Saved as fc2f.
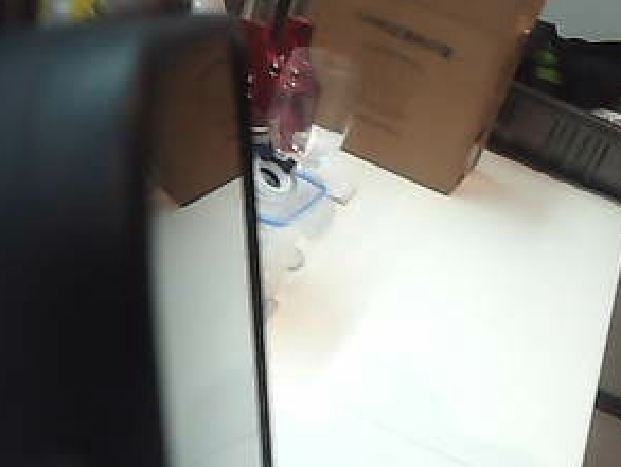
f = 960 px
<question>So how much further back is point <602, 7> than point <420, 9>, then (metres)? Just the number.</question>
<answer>0.91</answer>
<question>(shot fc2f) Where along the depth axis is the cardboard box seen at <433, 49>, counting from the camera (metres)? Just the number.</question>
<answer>1.23</answer>
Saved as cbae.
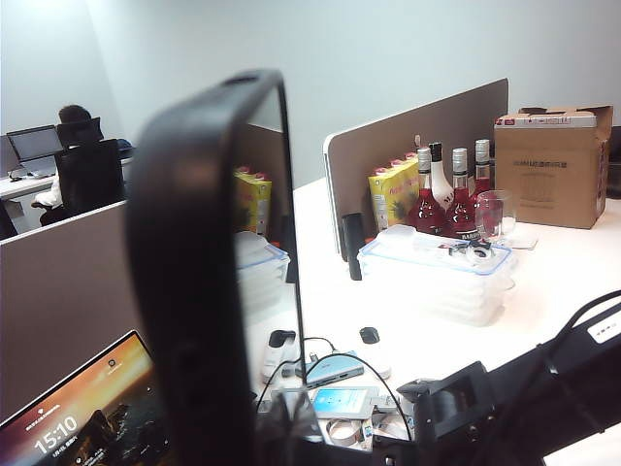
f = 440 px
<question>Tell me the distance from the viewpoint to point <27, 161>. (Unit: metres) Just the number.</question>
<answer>3.55</answer>
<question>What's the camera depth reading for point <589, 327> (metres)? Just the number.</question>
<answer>0.25</answer>
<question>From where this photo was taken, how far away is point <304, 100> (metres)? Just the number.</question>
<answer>2.91</answer>
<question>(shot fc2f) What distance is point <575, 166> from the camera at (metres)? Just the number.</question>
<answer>1.48</answer>
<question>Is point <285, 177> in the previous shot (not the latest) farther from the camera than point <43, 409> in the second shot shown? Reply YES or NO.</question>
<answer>YES</answer>
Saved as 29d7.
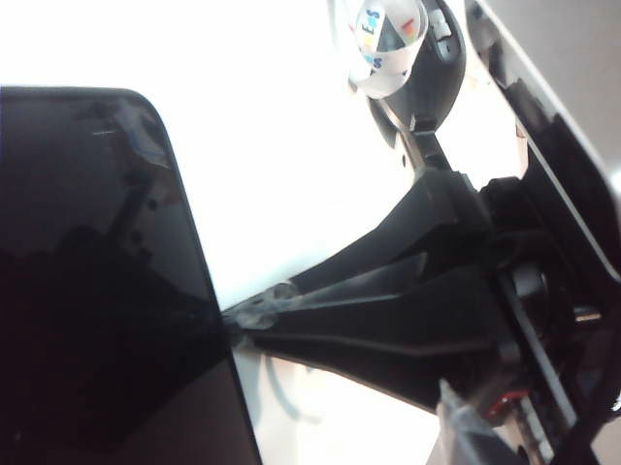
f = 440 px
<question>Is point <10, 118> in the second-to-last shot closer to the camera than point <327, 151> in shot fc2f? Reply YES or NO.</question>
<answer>NO</answer>
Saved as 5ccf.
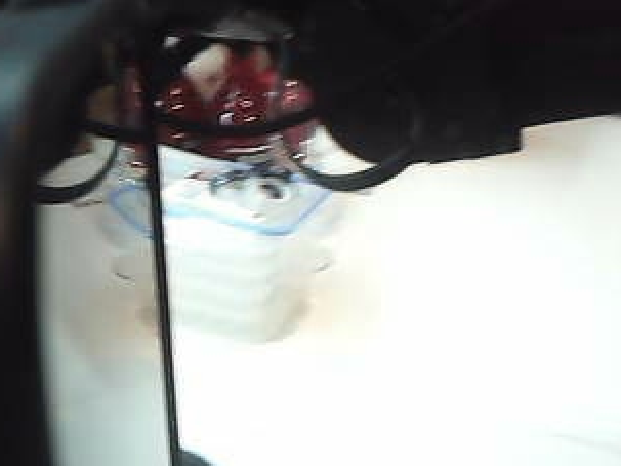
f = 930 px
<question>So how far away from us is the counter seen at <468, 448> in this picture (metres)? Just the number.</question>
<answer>0.72</answer>
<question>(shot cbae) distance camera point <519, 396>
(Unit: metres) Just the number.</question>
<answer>0.25</answer>
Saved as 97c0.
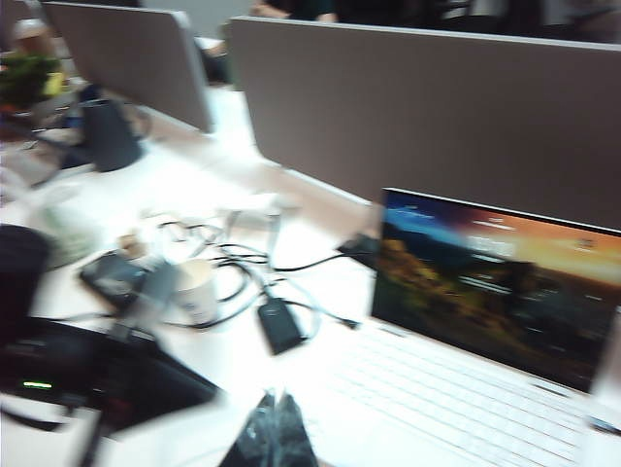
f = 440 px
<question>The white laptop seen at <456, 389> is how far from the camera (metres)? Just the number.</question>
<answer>0.55</answer>
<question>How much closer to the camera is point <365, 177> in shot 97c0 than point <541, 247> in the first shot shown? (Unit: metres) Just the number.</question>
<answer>0.37</answer>
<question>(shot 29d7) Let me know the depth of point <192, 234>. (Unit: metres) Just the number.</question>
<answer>0.13</answer>
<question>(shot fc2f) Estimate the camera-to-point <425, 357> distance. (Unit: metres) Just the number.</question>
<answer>0.88</answer>
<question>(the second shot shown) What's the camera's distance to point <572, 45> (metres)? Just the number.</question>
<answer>1.82</answer>
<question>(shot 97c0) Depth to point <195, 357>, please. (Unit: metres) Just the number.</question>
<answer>0.66</answer>
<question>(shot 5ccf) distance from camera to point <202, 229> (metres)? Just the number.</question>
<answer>0.80</answer>
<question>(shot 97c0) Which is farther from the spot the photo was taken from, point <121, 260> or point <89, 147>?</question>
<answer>point <89, 147></answer>
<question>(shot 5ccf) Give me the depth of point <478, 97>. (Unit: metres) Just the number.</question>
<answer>0.32</answer>
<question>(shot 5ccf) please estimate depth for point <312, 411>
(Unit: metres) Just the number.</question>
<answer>0.75</answer>
